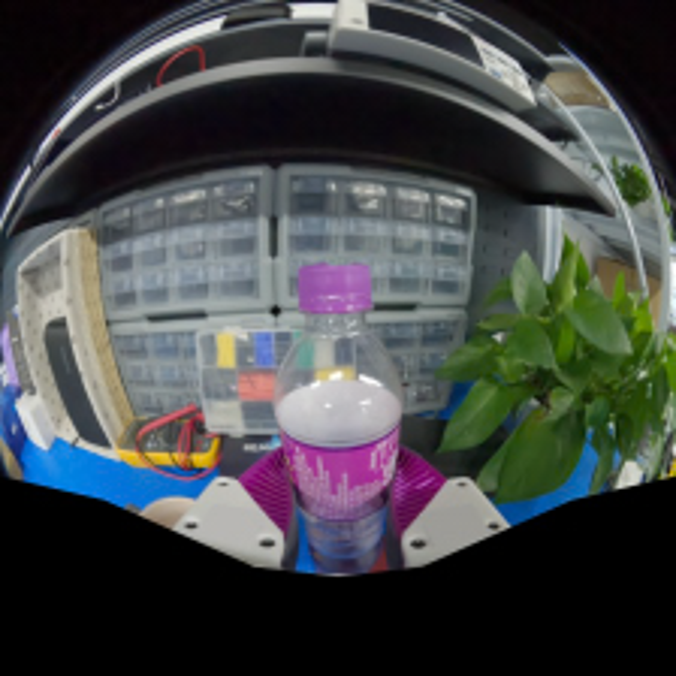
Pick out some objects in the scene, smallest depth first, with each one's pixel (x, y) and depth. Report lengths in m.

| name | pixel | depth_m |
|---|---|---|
| clear plastic organizer box | [185, 245] | 0.277 |
| yellow multimeter | [161, 445] | 0.277 |
| clear plastic organizer box | [239, 366] | 0.293 |
| clear plastic organizer box | [414, 236] | 0.325 |
| clear plastic organizer box | [158, 363] | 0.325 |
| clear plastic organizer box | [417, 342] | 0.384 |

